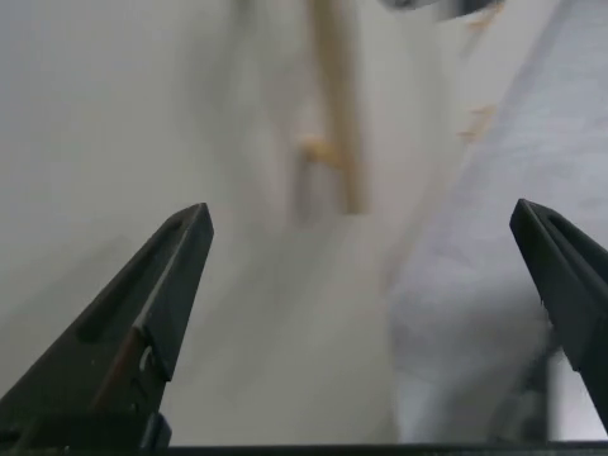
Question: Which is closer: the spot at pixel [165, 76], the spot at pixel [51, 158]?
[A] the spot at pixel [51, 158]
[B] the spot at pixel [165, 76]
Answer: [A] the spot at pixel [51, 158]

Question: depth of the spot at pixel [479, 27]
[A] 34 centimetres
[B] 50 centimetres
[C] 76 centimetres
[D] 23 centimetres
Answer: [C] 76 centimetres

Question: Please give distance of the spot at pixel [51, 158] from the spot at pixel [165, 76].
[A] 22 centimetres
[B] 13 centimetres
[C] 5 centimetres
[D] 8 centimetres
Answer: [D] 8 centimetres

Question: Say the depth of the spot at pixel [141, 55].
[A] 34 centimetres
[B] 73 centimetres
[C] 24 centimetres
[D] 50 centimetres
Answer: [C] 24 centimetres

Question: More than 49 centimetres between the camera and the spot at pixel [478, 323]?
[A] No
[B] Yes
Answer: [B] Yes

Question: If you measured from the camera, would the spot at pixel [60, 381] or the spot at pixel [587, 133] be closer?
[A] the spot at pixel [60, 381]
[B] the spot at pixel [587, 133]
Answer: [A] the spot at pixel [60, 381]

Question: What's the length of the vector from the spot at pixel [587, 133] to the spot at pixel [478, 323]?
[A] 21 centimetres
[B] 49 centimetres
[C] 75 centimetres
[D] 32 centimetres
Answer: [C] 75 centimetres

